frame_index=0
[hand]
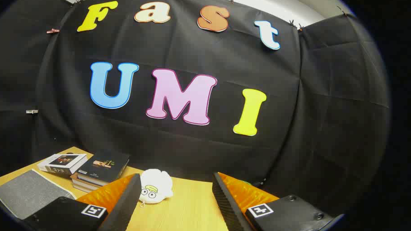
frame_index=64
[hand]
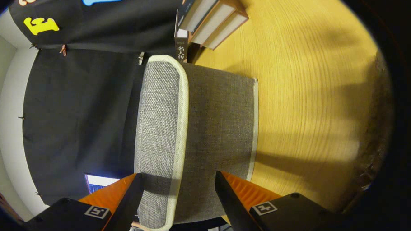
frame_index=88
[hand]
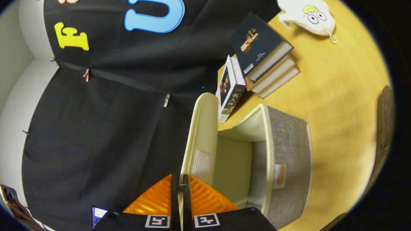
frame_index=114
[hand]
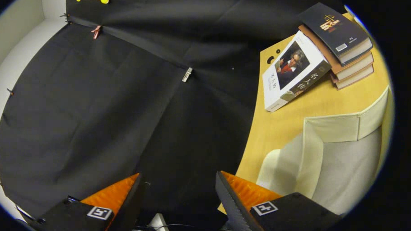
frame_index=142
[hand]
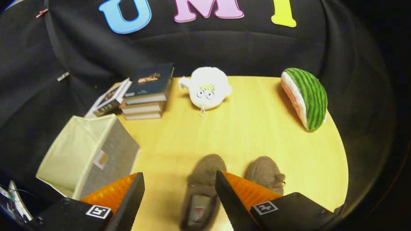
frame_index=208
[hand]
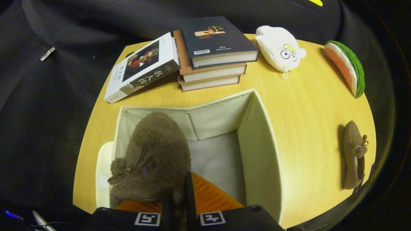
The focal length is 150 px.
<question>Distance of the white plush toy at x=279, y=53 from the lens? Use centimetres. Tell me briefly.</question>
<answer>I'd say 36.5 centimeters.</answer>
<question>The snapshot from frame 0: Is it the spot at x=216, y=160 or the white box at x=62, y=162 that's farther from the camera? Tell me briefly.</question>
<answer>The spot at x=216, y=160 sits farther back.</answer>
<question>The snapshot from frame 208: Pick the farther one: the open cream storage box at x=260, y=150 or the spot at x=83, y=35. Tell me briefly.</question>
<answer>The spot at x=83, y=35, I'd say.</answer>
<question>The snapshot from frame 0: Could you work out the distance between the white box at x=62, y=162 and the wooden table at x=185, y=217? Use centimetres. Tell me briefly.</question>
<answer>Around 58.0 centimeters.</answer>
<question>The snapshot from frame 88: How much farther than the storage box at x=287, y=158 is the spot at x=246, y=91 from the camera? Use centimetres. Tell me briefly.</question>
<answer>Roughly 35.6 centimeters farther from the camera.</answer>
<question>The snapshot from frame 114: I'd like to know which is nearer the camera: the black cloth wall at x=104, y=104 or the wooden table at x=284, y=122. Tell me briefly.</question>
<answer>The wooden table, by the look of it.</answer>
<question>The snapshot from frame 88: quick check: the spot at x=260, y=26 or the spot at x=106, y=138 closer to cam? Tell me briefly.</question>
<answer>Pretty sure it's the spot at x=260, y=26.</answer>
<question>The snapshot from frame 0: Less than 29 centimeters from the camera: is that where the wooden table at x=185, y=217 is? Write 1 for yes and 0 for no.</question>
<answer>0</answer>
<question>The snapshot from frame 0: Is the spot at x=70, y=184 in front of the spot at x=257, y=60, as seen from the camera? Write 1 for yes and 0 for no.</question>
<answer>1</answer>
